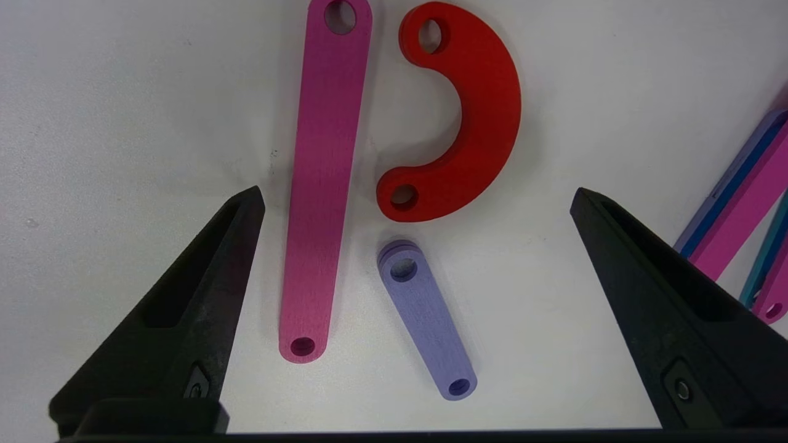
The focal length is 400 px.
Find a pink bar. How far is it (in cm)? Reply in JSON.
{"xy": [335, 53], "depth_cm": 11.3}
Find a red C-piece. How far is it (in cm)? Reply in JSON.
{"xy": [433, 188], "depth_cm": 13.7}
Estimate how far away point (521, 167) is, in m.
0.148
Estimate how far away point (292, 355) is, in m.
0.150
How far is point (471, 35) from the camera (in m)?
0.120
